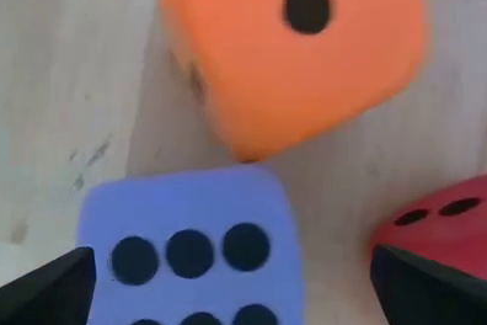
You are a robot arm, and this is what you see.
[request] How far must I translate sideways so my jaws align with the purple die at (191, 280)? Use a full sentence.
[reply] Measured left/right from the fingertips, the purple die at (191, 280) sits 1.2 centimeters to the left.
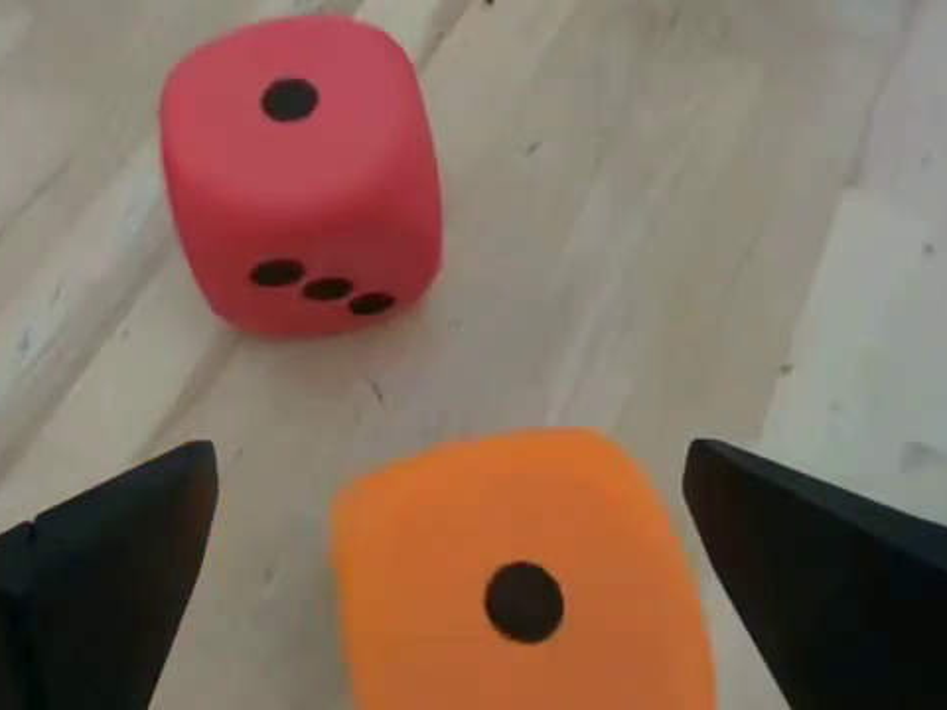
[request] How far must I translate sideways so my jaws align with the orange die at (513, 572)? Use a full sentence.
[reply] Measured left/right from the fingertips, the orange die at (513, 572) sits 1.7 centimeters to the right.
